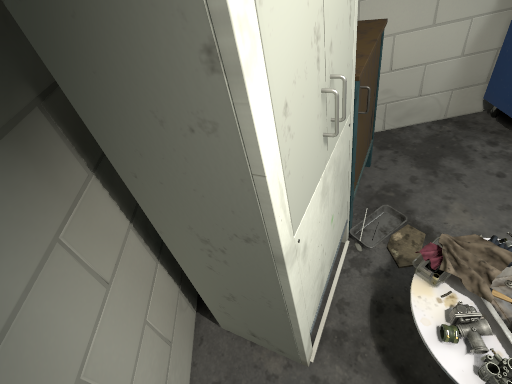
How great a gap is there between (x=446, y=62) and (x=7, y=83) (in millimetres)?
2249

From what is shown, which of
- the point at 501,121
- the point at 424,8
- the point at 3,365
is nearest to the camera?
the point at 3,365

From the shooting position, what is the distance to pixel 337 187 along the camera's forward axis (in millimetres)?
1053

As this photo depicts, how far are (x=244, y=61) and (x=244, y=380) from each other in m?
1.238

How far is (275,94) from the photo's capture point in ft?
1.497

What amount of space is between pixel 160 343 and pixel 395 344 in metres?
0.914

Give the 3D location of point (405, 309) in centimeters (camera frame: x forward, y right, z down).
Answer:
(125.7, 64.7, 50.9)

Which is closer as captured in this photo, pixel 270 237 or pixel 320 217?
pixel 270 237

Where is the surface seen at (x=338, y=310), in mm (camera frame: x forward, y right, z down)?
(1307, 372, 534)

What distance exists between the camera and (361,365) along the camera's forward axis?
113.9 cm

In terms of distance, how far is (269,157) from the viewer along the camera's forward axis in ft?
1.560

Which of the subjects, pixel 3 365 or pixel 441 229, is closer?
pixel 3 365

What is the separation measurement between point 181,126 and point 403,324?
1.235 metres

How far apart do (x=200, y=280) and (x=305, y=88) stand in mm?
729

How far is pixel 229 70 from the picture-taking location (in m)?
0.370

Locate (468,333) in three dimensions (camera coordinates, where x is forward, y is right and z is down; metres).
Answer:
(0.788, 0.577, 0.384)

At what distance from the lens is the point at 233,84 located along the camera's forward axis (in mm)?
382

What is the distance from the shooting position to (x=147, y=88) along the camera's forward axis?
458 millimetres

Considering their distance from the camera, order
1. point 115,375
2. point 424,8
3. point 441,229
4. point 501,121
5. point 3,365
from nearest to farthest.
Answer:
point 3,365 < point 115,375 < point 441,229 < point 424,8 < point 501,121

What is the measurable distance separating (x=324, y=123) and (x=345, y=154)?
37.4 cm

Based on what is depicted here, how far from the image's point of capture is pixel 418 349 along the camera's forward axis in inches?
44.93

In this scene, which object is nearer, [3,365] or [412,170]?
[3,365]

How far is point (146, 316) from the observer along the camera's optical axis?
97.3 cm
